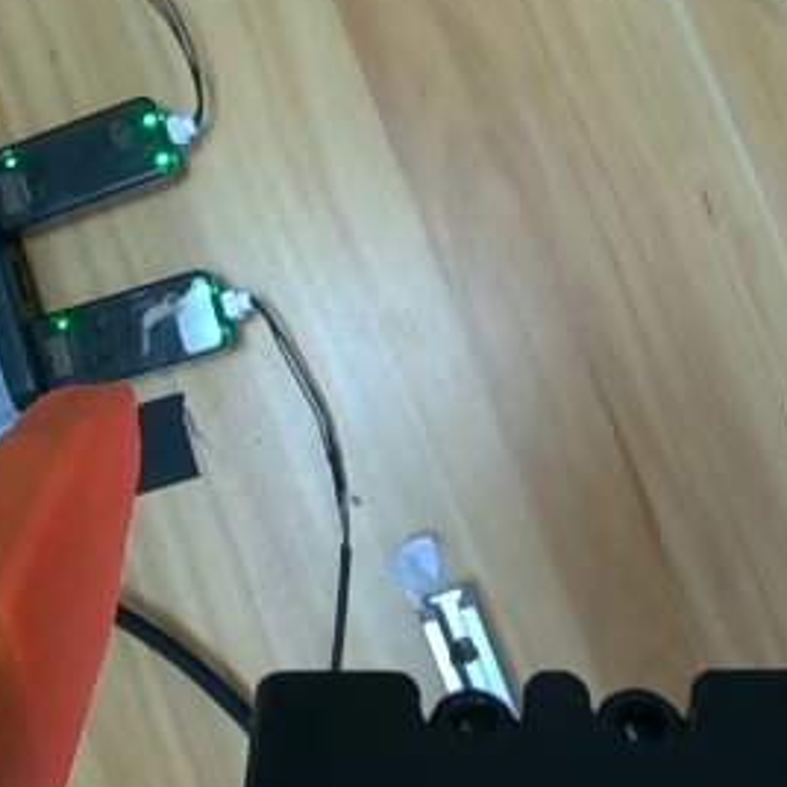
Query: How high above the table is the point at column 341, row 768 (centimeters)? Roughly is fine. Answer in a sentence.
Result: Its height is 25 centimetres.
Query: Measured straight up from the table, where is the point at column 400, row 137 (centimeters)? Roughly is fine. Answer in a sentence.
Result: Its height is 0 centimetres.
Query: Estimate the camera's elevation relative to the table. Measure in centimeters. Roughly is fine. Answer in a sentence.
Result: It's 32 centimetres up.
